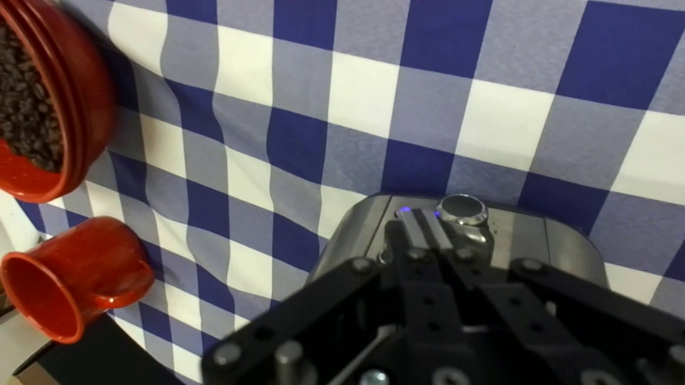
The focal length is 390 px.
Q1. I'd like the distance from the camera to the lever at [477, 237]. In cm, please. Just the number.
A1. 19

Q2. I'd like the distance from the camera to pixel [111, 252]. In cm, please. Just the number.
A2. 35

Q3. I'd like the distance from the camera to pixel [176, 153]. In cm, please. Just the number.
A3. 31

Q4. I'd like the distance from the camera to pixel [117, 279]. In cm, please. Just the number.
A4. 35

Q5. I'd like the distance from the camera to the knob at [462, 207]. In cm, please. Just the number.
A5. 20

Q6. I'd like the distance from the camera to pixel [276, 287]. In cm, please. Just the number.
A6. 34

